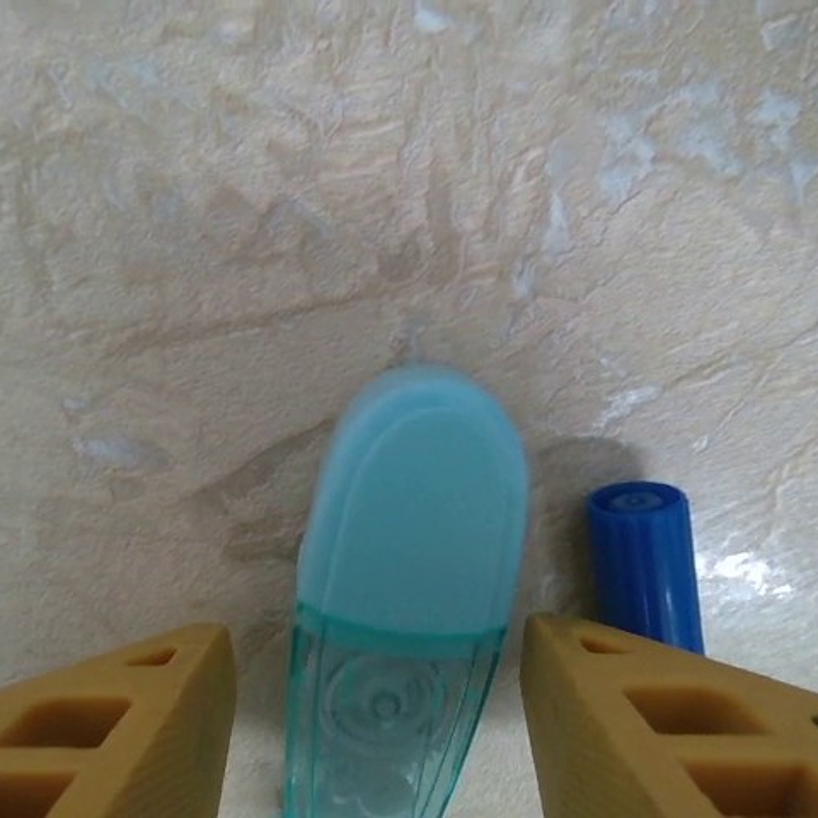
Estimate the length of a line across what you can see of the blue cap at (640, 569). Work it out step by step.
True span ~ 1.3 cm
Opposite edges: (592, 575), (694, 564)
Span in pixels = sqrt((694 - 592)**2 + (575 - 564)**2) = 103 px
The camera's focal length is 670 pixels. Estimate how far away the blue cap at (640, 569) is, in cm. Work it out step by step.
Distance from the camera = focal length * true span / span in pixels = 670 * 1.3 / 103 = 8.5 cm
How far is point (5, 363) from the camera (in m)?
0.091
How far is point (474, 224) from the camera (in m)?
0.089
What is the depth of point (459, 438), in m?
0.079
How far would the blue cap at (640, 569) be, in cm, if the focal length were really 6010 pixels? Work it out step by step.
Distance from the camera = focal length * true span / span in pixels = 6010 * 1.3 / 103 = 75.9 cm
